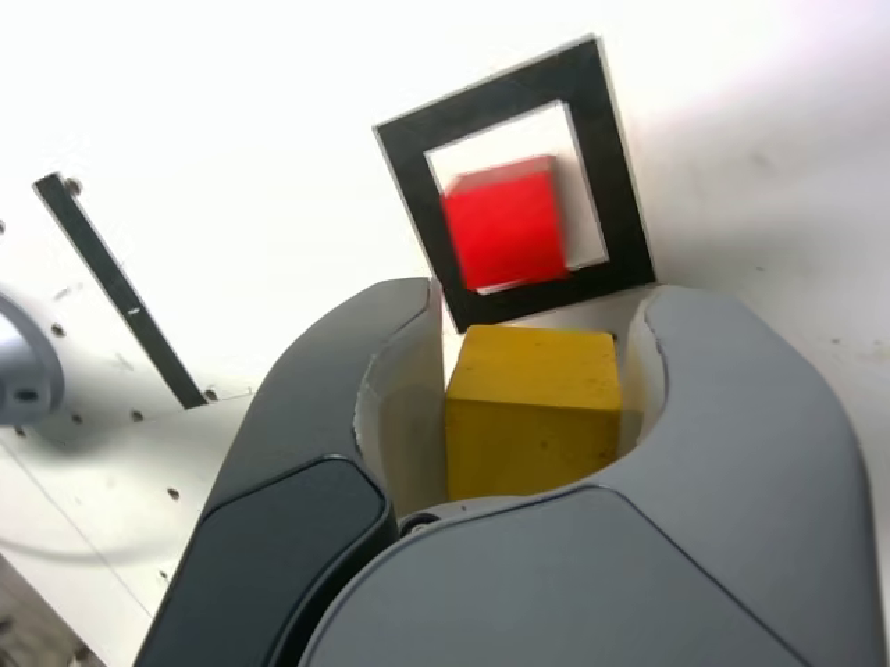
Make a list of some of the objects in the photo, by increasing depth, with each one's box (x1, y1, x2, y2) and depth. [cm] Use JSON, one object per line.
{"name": "red cube", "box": [442, 156, 569, 290], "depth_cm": 20.4}
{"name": "black square frame", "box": [374, 38, 655, 332], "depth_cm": 21.2}
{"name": "black strip", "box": [33, 174, 207, 409], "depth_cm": 28.6}

